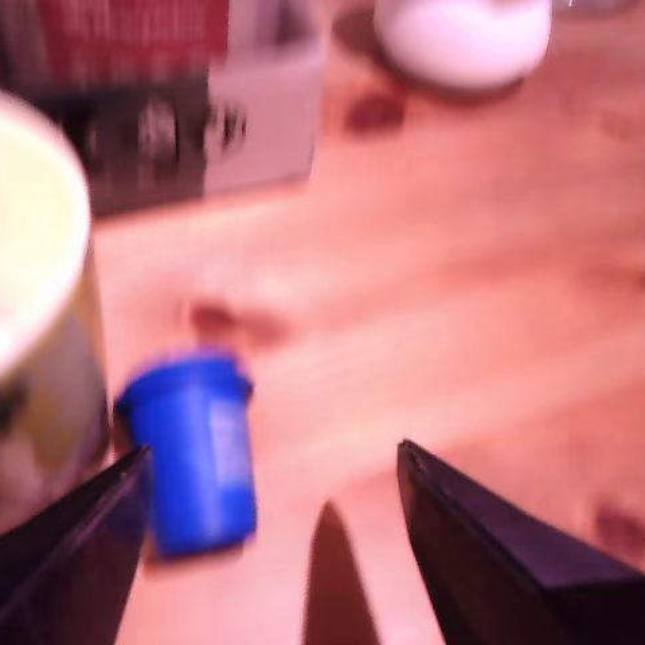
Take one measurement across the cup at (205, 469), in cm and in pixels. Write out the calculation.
True size: about 4.3 cm
Opposite edges: (173, 360), (228, 546)
Size in pixels = sqrt((228 - 173)^2 + (546 - 360)^2) = 194 px
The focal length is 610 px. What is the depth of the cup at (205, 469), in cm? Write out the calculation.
Distance = focal length * true size / size in pixels = 610 * 4.3 / 194 = 13.5 cm
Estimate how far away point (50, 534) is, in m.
0.094
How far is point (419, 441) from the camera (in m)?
0.175
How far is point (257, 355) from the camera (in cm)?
19.0
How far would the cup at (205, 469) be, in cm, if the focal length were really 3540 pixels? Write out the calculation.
Distance = focal length * true size / size in pixels = 3540 * 4.3 / 194 = 78.5 cm
